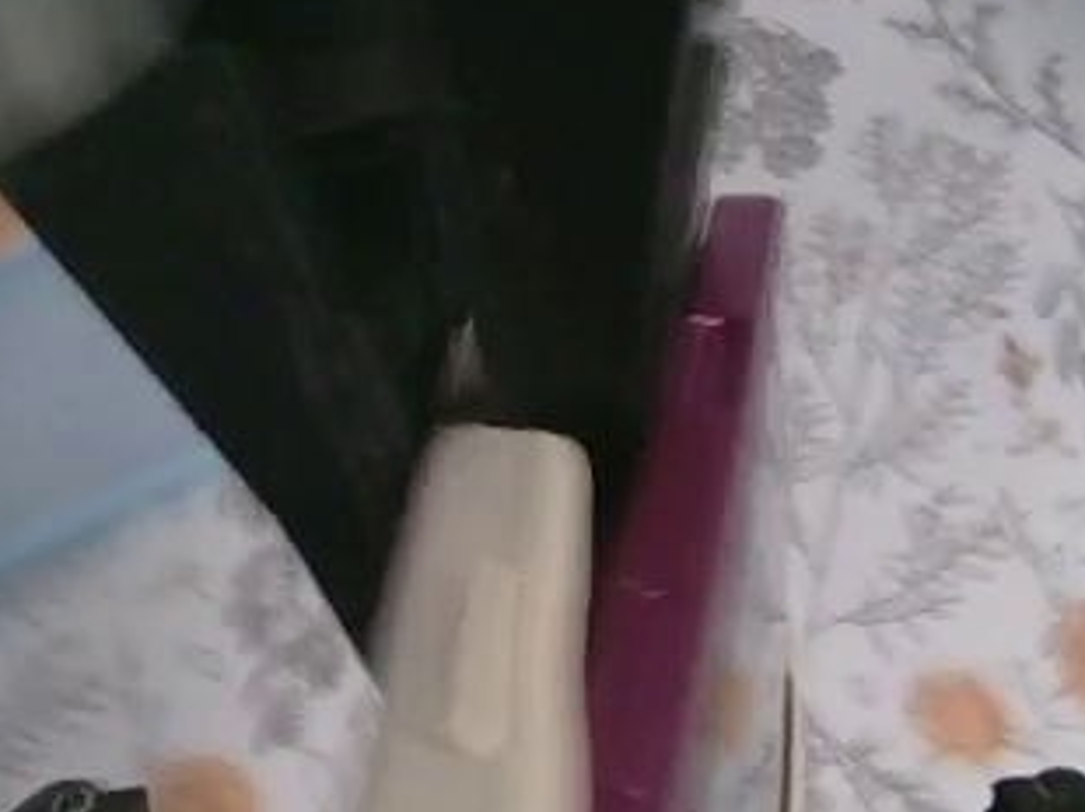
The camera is 13 inches above the table.
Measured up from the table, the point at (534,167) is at 10 inches.
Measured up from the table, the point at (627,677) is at 9 inches.
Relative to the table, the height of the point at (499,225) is 9 inches.
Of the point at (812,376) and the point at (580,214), the point at (812,376) is lower.
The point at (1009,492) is 0 inches above the table.
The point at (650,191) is 10 inches above the table.
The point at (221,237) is 9 inches above the table.
